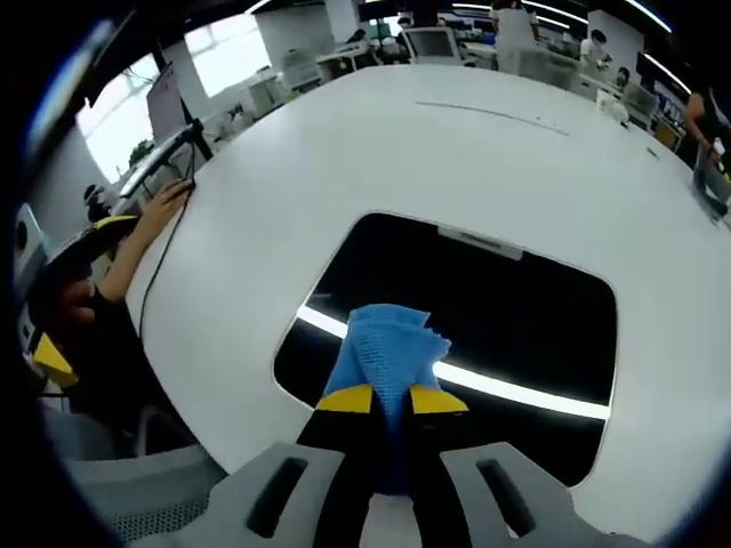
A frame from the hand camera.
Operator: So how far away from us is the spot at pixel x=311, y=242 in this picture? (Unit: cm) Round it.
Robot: About 20 cm.
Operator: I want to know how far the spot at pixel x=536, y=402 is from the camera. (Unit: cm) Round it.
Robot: About 11 cm.
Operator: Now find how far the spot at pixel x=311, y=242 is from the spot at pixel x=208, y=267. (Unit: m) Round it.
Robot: About 0.13 m.
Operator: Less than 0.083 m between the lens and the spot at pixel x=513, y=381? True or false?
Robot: False.
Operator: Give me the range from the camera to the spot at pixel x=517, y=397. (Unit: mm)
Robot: About 110 mm.
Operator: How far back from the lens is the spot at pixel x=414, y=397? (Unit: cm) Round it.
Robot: About 9 cm.
